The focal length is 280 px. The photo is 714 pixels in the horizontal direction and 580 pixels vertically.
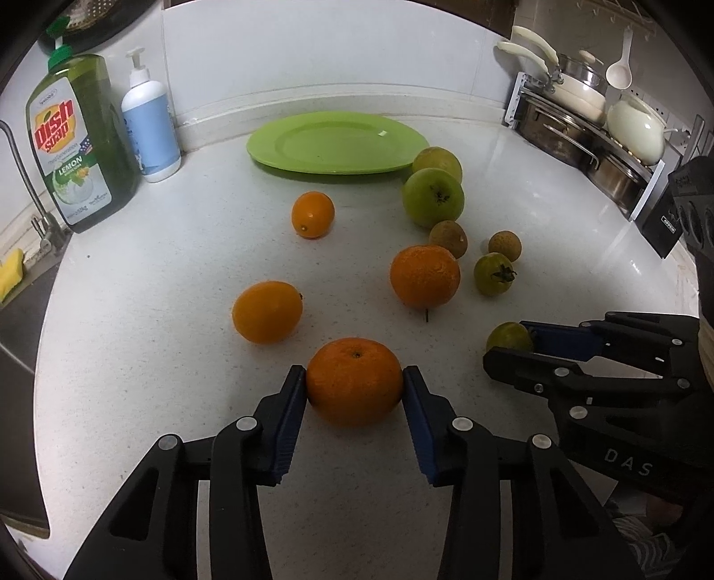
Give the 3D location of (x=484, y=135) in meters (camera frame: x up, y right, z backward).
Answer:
(0.334, 0.261, -0.425)

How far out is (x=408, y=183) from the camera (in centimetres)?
19.2

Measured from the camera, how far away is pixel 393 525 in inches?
3.79

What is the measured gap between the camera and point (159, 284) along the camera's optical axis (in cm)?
16.9

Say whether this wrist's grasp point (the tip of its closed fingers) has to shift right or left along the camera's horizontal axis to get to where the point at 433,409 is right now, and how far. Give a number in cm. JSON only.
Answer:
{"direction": "right", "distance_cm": 2.8}

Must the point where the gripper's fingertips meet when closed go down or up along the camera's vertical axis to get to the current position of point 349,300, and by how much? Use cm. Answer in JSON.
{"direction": "up", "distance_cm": 3.7}

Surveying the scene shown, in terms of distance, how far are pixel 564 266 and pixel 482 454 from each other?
0.239 metres

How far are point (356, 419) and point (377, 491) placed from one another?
0.145 feet

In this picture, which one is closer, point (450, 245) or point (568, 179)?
point (450, 245)

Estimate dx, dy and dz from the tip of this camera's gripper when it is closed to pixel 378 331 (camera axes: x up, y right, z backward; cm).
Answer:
(1.8, 1.5, -2.8)

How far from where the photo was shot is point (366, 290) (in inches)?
6.89

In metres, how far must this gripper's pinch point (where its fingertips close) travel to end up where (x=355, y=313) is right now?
0.044

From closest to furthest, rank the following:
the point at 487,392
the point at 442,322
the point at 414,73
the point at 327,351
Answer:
the point at 327,351 → the point at 487,392 → the point at 442,322 → the point at 414,73

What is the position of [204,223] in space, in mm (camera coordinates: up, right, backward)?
(70, -131, -209)

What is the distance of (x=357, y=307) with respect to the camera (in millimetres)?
167

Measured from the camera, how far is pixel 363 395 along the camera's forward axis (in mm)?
100

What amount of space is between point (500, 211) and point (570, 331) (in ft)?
0.586

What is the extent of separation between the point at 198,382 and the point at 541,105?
29.47 inches

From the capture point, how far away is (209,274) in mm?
176

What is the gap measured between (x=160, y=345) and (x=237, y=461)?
0.122 metres

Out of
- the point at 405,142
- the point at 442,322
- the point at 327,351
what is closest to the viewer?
the point at 327,351

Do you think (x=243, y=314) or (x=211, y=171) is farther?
(x=211, y=171)

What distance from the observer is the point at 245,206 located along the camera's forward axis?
8.82 inches

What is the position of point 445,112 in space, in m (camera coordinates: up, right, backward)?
(0.403, 0.195, -0.453)

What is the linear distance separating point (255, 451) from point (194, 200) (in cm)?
25.8

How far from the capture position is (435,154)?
216mm

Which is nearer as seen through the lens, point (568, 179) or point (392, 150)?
point (392, 150)
